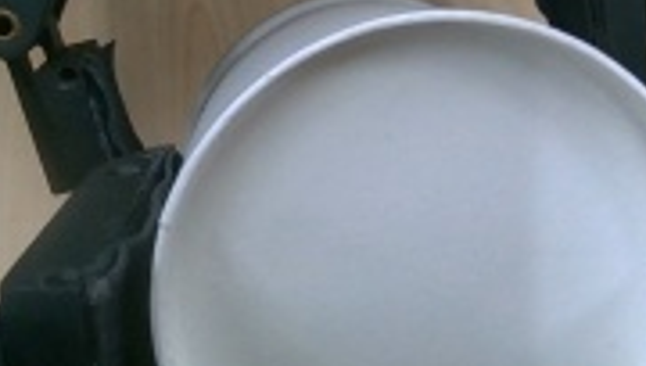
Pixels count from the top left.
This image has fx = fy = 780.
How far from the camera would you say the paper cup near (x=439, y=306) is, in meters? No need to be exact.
0.08 m

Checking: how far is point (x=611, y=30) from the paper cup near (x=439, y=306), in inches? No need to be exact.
3 in

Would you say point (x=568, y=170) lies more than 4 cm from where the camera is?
yes

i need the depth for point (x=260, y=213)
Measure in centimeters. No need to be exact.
8 cm

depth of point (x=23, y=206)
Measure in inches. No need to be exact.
10 in

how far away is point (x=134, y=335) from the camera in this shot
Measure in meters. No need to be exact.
0.08 m

